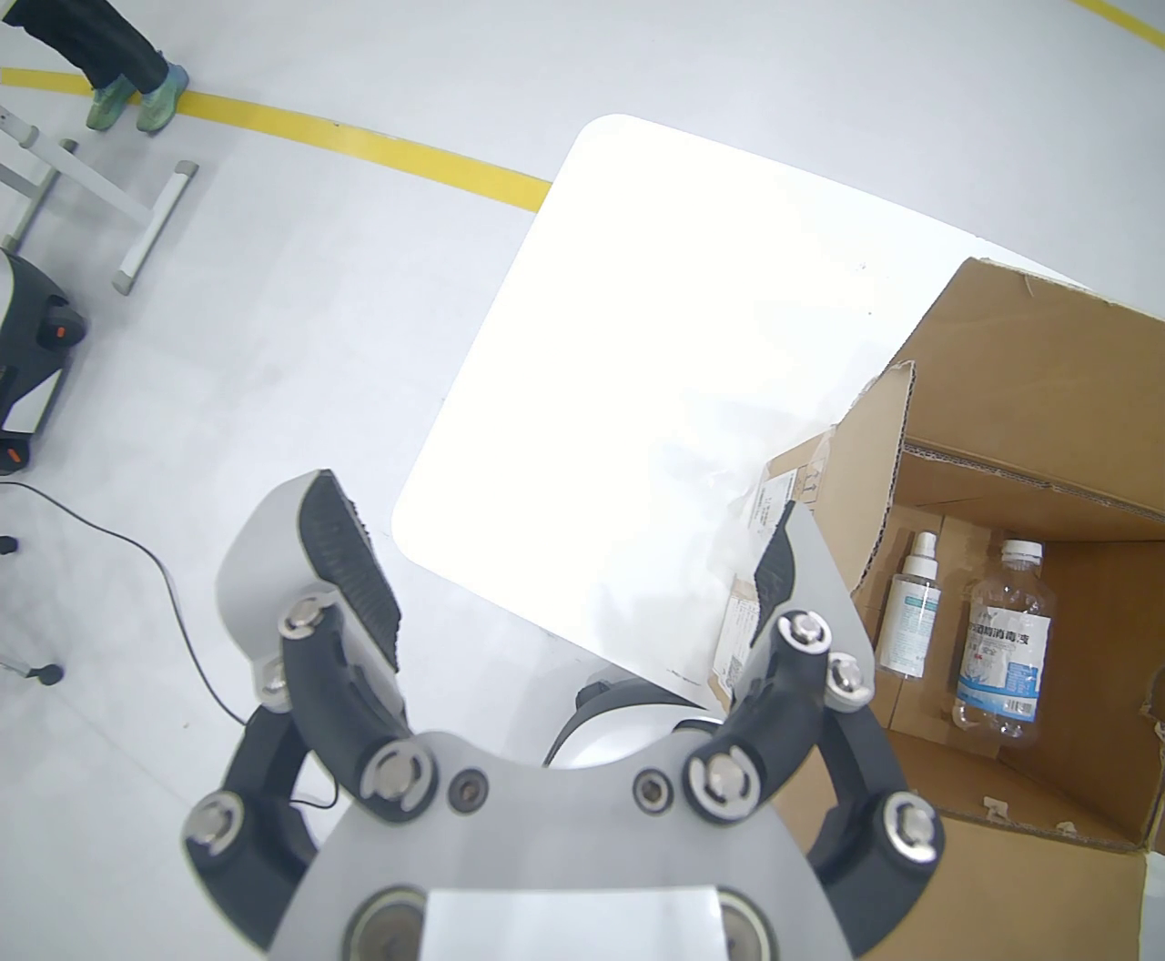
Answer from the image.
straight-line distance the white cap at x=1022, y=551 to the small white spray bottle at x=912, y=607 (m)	0.11
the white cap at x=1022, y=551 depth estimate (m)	0.37
